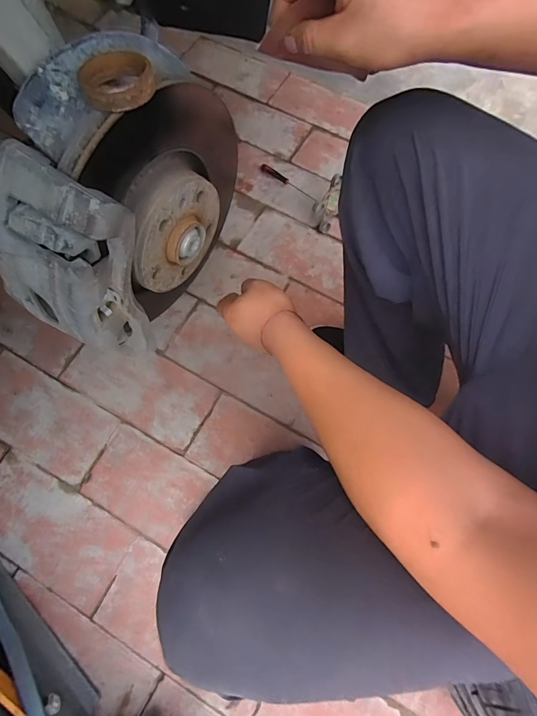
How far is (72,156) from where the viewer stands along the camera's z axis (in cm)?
31.9

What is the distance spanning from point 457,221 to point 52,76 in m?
0.40

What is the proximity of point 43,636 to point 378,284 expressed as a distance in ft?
2.41

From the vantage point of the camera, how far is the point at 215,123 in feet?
2.78

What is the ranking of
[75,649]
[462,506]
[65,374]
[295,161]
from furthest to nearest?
[295,161] → [65,374] → [75,649] → [462,506]

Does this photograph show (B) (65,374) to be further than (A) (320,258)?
No

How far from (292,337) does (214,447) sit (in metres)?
0.42

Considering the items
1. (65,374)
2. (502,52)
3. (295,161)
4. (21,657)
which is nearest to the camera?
(502,52)

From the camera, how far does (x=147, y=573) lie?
0.65 m

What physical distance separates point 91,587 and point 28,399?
36.7 centimetres

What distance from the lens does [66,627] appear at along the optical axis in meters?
0.61

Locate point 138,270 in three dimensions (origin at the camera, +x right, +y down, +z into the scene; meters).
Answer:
(-0.153, -0.102, 0.424)

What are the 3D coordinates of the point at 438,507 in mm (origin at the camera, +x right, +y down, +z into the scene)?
(98, 88, 232)

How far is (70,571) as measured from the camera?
63.1cm

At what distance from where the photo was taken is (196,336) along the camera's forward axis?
786mm

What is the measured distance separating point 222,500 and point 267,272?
2.106 feet

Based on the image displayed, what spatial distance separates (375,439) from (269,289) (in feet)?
0.73

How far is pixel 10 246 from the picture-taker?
0.34m

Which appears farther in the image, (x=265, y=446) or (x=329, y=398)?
(x=265, y=446)

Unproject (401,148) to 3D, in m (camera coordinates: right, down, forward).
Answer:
(0.128, -0.207, 0.384)

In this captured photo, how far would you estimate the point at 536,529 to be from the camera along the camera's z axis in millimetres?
214

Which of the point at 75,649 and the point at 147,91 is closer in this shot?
the point at 147,91

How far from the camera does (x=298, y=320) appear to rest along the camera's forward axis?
39.3cm
